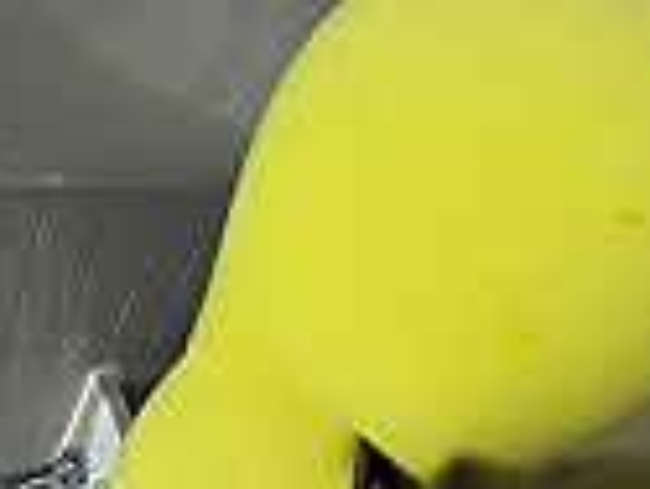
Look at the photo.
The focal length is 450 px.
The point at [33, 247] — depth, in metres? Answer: 0.583 m.
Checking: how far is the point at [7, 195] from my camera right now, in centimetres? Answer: 51.7 cm.
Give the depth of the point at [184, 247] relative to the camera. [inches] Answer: 28.7 in.
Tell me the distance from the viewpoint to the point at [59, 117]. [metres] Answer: 0.338 m.
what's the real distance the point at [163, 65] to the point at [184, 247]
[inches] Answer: 16.7 in.
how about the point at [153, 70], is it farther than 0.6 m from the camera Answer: No.
